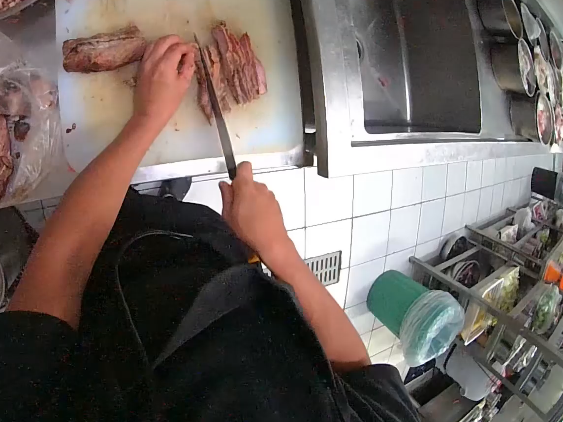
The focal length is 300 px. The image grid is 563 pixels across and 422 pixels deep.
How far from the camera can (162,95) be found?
0.357m

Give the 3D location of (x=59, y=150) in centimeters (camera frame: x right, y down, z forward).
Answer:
(-33.3, -9.8, 36.5)

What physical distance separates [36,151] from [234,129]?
1.017 ft

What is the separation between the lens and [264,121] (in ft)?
1.625

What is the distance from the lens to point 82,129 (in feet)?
1.218

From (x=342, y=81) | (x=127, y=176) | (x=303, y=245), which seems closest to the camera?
(x=127, y=176)

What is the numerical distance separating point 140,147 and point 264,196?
0.181 metres

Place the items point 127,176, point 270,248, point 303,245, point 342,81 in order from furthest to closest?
point 303,245 > point 342,81 > point 270,248 > point 127,176

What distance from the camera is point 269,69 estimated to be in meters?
0.465

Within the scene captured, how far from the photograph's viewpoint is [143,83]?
0.345 m

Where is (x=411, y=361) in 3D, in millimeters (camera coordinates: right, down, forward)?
(777, 812, 1440)

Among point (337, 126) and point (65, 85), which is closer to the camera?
point (65, 85)

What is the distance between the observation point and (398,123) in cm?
92.6

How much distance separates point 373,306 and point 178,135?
1888 millimetres

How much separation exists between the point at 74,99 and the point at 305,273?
0.423 m

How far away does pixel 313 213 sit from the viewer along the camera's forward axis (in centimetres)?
152.1

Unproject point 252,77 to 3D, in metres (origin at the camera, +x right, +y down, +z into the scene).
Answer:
(-0.038, -0.209, 0.444)

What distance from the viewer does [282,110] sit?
0.507m

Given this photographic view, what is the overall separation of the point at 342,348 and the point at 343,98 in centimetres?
37.7

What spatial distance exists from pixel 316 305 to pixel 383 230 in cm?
153.0

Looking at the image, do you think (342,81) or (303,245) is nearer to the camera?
(342,81)

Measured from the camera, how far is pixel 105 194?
29.8cm
